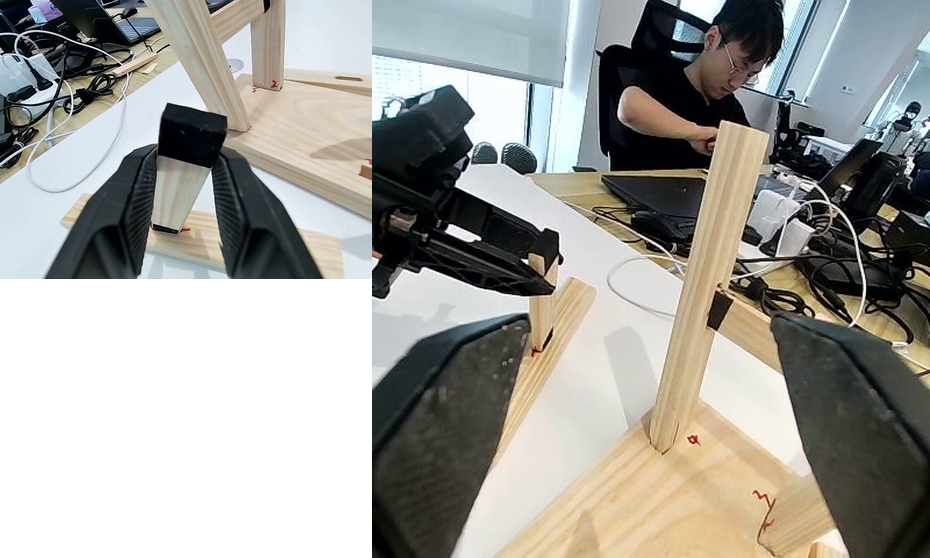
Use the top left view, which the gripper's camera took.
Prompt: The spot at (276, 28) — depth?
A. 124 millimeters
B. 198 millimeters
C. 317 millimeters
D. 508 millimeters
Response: B. 198 millimeters

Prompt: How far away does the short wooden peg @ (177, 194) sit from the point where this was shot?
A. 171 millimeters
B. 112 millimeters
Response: B. 112 millimeters

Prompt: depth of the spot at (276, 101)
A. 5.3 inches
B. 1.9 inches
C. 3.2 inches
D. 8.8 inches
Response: D. 8.8 inches

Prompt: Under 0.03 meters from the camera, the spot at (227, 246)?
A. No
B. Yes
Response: A. No

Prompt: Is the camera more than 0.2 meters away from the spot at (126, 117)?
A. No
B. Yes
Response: B. Yes

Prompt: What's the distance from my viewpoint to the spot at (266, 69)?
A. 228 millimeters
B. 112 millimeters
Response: A. 228 millimeters

